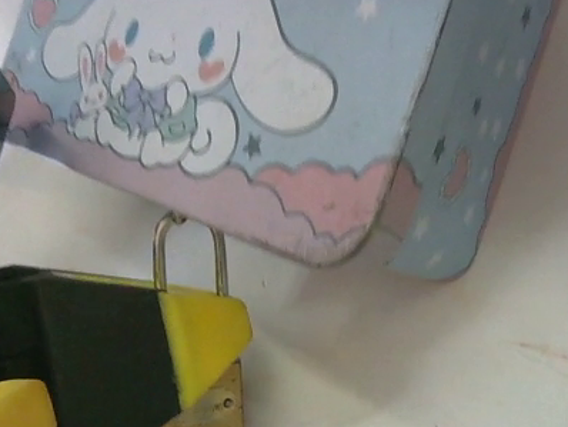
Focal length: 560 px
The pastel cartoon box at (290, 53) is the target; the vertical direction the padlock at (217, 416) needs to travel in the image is up.
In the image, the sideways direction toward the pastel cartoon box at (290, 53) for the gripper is left.
